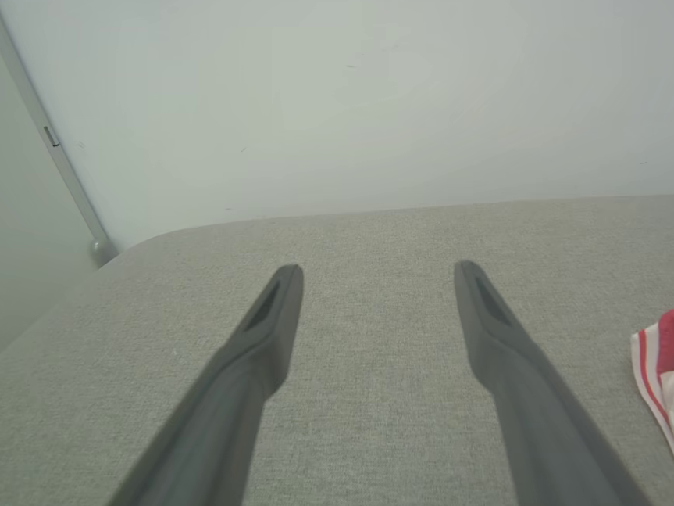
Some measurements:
Pixel column 320, row 402 and pixel column 489, row 191: distance? (Unit: mm) Answer in a sentence.
Answer:
The vector from pixel column 320, row 402 to pixel column 489, row 191 has a length of 545 mm.
Which of these is closer to the viewer: pixel column 487, row 124 or pixel column 423, row 224? Answer in a sentence.
Answer:
For pixel column 487, row 124 versus pixel column 423, row 224, closer to the camera is pixel column 423, row 224.
How big is the depth gap between pixel column 489, row 191 and pixel column 320, row 402? (Unit: mm) Answer in a sentence.
Answer:
The depth gap between pixel column 320, row 402 and the farther pixel column 489, row 191 is 416 mm.
Tell which is farther away: pixel column 234, row 299 or pixel column 623, row 34. Answer in a sentence.
Answer:
Of pixel column 234, row 299 and pixel column 623, row 34, the one with the larger depth is pixel column 623, row 34.
How far off is pixel column 465, row 123 from whoever took this picture? (Unit: mm) Tell me briefly.
Answer:
The depth of pixel column 465, row 123 is 611 mm.
Pixel column 234, row 299 is how far from pixel column 423, row 224? (Unit: mm) Answer in a sentence.
Answer:
Pixel column 234, row 299 lies at a distance from pixel column 423, row 224 of about 219 mm.
Could you tell me how far apart pixel column 623, row 34 and pixel column 487, row 124 really are? (Unit: mm) Answer in a sentence.
Answer:
Measured point to point, pixel column 623, row 34 and pixel column 487, row 124 are 233 mm apart.
